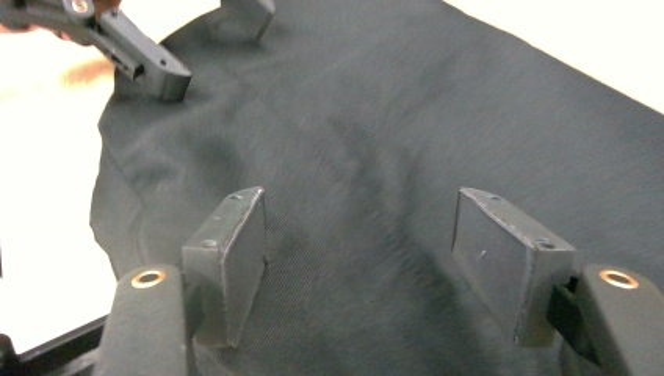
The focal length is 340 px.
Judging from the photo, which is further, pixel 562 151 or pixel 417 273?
pixel 562 151

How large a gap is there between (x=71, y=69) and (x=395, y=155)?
0.844ft

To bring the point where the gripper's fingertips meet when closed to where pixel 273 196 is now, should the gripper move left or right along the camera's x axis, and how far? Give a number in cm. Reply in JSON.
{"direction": "left", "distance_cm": 3.3}

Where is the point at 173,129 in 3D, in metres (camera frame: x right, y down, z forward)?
(-0.076, -0.028, 0.162)

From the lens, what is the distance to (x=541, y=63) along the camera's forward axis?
19.0 centimetres

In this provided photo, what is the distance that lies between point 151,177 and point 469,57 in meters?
0.181

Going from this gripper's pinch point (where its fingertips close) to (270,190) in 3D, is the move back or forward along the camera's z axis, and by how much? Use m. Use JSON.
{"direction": "forward", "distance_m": 0.034}

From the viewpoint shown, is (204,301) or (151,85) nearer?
(204,301)

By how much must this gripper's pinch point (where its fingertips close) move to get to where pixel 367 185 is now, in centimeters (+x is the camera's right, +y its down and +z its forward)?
(0.7, -0.7, 4.0)

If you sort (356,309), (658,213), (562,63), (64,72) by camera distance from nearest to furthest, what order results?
(356,309)
(658,213)
(562,63)
(64,72)

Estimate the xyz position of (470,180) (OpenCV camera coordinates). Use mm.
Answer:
(63, -3, 154)

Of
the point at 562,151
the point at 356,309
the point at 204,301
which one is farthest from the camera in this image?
the point at 562,151

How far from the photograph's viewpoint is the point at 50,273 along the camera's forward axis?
0.523 feet

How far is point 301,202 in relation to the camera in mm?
143

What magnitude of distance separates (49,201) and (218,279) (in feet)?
0.588

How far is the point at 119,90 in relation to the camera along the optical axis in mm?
175

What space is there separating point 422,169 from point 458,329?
7.6 centimetres

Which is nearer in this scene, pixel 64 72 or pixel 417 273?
pixel 417 273

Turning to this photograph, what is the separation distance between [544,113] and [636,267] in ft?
0.266

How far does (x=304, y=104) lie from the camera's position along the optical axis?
0.181 m

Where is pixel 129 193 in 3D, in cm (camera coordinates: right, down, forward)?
(-8.3, 0.2, 13.9)

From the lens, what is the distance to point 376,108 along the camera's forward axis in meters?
0.179

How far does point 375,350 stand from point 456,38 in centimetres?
18.5

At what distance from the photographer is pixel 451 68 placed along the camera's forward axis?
195mm

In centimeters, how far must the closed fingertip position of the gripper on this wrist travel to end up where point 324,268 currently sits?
2.8

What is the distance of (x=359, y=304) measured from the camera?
114mm

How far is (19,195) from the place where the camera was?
19.1 centimetres
